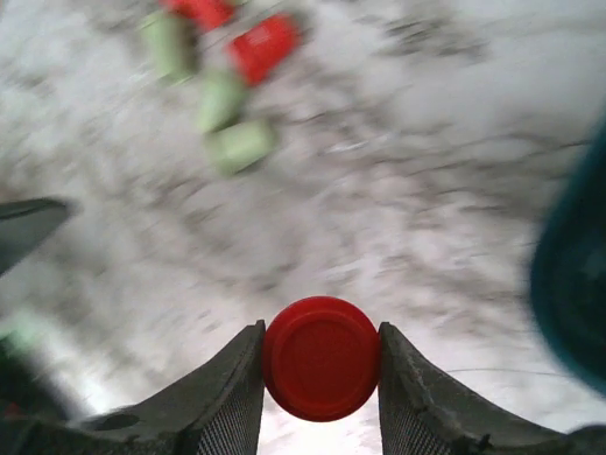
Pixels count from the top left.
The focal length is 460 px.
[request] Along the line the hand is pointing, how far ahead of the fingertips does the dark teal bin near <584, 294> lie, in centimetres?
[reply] around 7.1 cm
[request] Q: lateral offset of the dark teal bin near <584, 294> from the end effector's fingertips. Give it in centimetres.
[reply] right 14.4 cm
